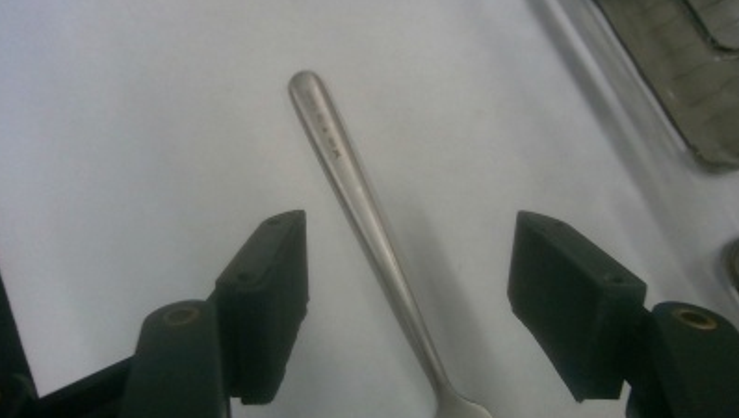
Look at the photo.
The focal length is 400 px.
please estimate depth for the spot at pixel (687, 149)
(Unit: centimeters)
It's roughly 15.0 cm from the lens.
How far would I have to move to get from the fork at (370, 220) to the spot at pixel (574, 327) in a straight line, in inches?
Roughly 3.3 in.
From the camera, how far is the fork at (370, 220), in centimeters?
It's roughly 14.9 cm from the lens.
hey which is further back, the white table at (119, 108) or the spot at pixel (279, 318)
The white table at (119, 108) is farther.
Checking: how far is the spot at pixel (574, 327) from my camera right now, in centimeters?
I'd say 7.5 cm.
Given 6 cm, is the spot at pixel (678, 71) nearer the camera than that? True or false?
false
